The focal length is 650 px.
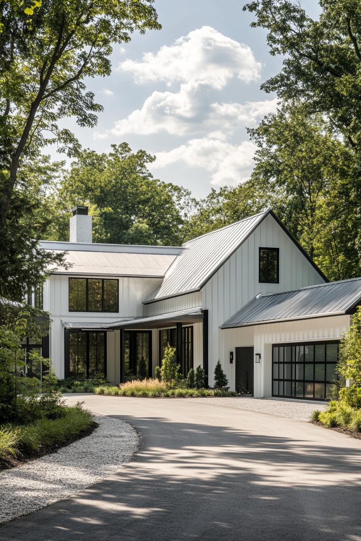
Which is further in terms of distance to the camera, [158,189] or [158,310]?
[158,189]

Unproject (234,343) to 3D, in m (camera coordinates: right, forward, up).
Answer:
(2.34, 28.00, -3.18)

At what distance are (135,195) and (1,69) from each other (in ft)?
122

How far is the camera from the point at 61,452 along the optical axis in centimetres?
1042

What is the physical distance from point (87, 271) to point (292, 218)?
1398cm

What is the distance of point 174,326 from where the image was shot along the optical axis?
31.7m

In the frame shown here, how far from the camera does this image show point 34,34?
768 inches

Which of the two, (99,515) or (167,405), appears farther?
(167,405)

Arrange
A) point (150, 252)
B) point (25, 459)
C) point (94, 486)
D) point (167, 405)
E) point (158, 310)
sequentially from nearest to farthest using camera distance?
point (94, 486) → point (25, 459) → point (167, 405) → point (158, 310) → point (150, 252)

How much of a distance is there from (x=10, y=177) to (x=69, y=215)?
35.9 m

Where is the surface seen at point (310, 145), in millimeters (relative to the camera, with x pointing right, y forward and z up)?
(7794, 38750, 7481)

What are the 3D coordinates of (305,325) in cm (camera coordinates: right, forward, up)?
(433, 2244, -190)

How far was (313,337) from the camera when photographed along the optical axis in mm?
22000

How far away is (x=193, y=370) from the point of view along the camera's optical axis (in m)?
28.0

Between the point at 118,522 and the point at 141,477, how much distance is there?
7.16ft

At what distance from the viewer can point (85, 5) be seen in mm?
19828

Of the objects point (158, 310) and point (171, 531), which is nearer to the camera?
point (171, 531)

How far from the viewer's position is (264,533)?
594cm

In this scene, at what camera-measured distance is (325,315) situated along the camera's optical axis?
20.7 m

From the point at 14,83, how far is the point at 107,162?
4041cm

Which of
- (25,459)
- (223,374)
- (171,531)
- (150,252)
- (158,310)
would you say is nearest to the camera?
(171,531)

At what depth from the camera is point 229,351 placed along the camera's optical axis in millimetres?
28203

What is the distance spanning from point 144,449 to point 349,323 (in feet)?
36.1
